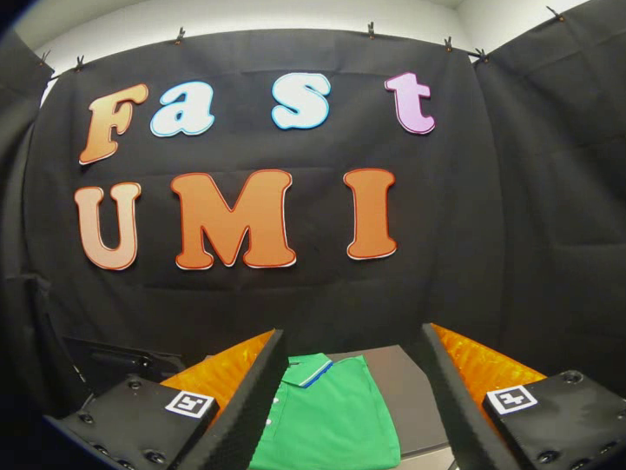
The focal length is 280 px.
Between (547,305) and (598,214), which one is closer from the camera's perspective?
(598,214)

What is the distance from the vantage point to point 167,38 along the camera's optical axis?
33.78 inches

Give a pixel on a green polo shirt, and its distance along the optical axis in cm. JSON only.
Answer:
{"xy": [328, 417], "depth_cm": 29.8}

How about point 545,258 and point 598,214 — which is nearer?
point 598,214

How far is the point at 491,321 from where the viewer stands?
3.057ft

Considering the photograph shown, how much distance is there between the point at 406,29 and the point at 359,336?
66.58 inches

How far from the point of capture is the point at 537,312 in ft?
2.454

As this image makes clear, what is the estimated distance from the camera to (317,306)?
0.872 meters

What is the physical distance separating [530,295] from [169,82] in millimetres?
1625

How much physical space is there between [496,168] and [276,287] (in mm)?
975

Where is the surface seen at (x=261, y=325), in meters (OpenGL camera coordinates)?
(-0.169, -0.326, -0.853)

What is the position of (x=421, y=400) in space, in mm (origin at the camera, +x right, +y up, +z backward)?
(138, -271, -313)

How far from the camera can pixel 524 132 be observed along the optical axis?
0.779m

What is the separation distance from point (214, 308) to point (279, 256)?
0.286 m

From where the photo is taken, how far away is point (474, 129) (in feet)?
3.072

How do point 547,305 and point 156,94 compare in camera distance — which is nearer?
point 547,305

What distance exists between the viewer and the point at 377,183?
2.941 feet

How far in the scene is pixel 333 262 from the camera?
2.874 ft
